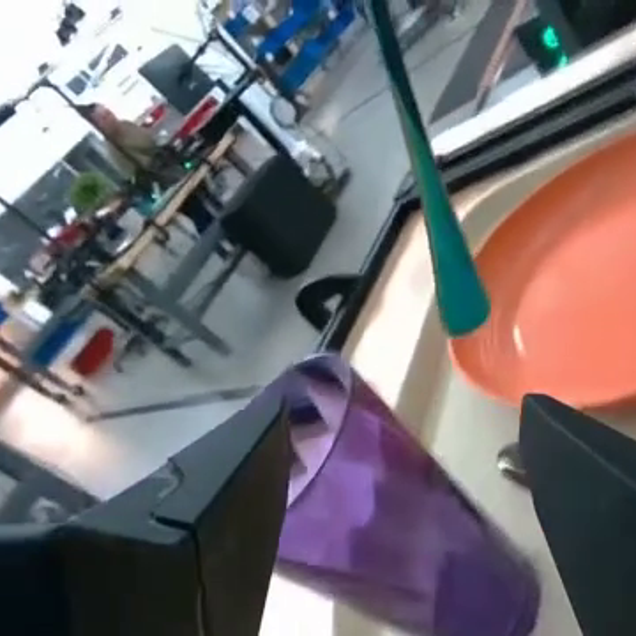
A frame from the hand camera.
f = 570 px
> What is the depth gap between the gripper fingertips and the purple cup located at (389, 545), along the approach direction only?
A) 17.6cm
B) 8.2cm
B)
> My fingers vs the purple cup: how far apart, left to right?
0.2cm left
